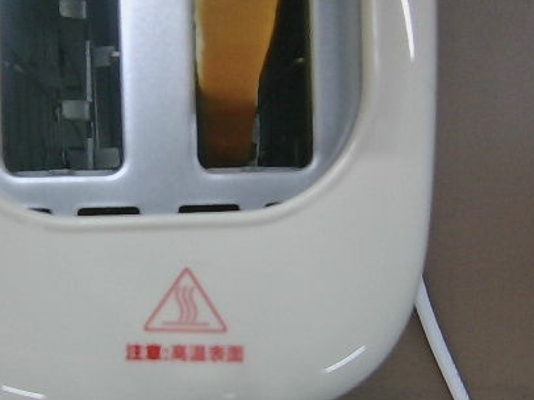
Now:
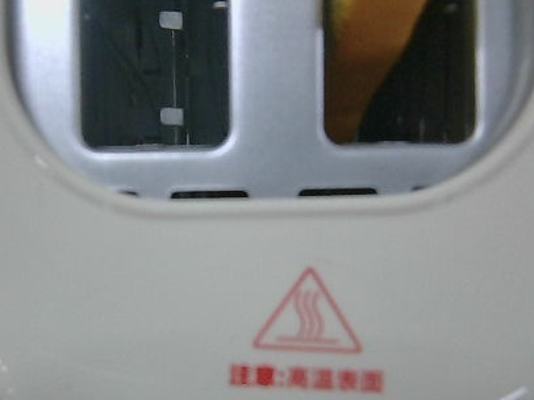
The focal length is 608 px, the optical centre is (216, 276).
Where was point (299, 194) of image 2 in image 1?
[179, 209]
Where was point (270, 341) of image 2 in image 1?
[157, 325]
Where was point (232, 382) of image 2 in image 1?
[128, 357]
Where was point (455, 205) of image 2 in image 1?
[297, 218]
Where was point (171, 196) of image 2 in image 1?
[78, 212]
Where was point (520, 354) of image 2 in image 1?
[348, 330]
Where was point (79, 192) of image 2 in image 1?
[2, 211]
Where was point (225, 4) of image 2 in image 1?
[118, 54]
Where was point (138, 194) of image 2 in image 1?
[51, 211]
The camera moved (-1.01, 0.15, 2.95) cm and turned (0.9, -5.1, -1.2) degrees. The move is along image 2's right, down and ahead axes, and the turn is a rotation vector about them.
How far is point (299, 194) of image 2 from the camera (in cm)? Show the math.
Same point in image 1: (179, 209)
Lens distortion: small
Corrected for the turn = (179, 209) rotated by (-0.9, 5.1, 1.2) degrees = (234, 219)
Disparity in x = 234 - 299 = -65 px
Pixels from centre = 234 - 216 = 18 px
Depth = (focal length * move right - pixels from centre * move ahead) / disparity = (608 * (-1.01) - 18 * 2.95) / (-65) = (-614.08 - 53.1) / (-65) = -667.18 / (-65) = 10.3 cm
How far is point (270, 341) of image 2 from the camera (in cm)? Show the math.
Same point in image 1: (157, 325)
Lens distortion: small
Corrected for the turn = (157, 325) rotated by (-0.9, 5.1, 1.2) degrees = (210, 334)
Disparity in x = 210 - 270 = -60 px
Pixels from centre = 210 - 216 = -6 px
Depth = (focal length * move right - pixels from centre * move ahead) / disparity = (608 * (-1.01) - (-6) * 2.95) / (-60) = (-614.08 - (-17.7)) / (-60) = -596.38 / (-60) = 9.9 cm
